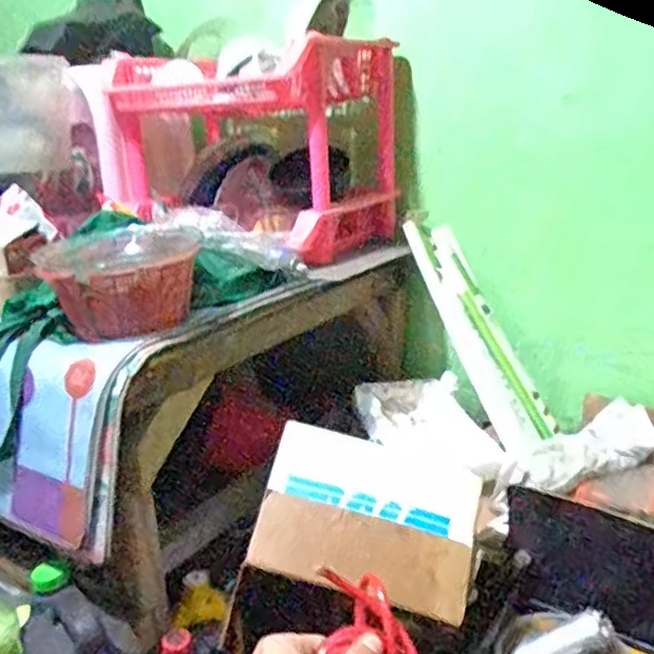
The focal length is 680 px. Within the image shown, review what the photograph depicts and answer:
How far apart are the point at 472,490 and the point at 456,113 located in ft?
2.33

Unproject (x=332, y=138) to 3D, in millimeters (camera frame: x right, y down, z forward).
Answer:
(11, -350, 1255)

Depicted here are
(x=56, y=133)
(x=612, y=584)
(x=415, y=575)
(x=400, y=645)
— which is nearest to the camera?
(x=400, y=645)

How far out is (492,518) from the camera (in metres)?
1.00

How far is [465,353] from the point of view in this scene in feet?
3.90

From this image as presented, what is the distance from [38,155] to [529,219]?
88.8cm

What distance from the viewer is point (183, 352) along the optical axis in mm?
828

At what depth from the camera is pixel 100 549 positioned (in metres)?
0.80

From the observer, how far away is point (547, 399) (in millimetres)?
1239

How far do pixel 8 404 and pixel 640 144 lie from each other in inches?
40.36

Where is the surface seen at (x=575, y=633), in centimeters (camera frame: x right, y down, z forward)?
(32.6, 40.2, 88.7)

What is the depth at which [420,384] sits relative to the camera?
4.232 ft

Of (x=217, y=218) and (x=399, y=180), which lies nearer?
(x=217, y=218)

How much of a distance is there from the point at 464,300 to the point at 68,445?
2.299ft

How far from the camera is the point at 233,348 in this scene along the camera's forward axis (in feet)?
3.02

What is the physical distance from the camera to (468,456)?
3.968 ft

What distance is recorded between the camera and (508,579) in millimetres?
948

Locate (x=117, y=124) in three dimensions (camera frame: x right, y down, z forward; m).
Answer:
(-0.381, -0.368, 1.228)

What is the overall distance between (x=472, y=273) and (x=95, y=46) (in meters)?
0.80

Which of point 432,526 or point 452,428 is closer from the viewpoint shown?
point 432,526

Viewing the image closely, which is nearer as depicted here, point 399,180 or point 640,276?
point 640,276

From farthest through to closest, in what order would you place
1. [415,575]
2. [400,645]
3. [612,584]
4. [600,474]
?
[600,474], [612,584], [415,575], [400,645]

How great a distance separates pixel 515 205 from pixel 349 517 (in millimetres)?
681
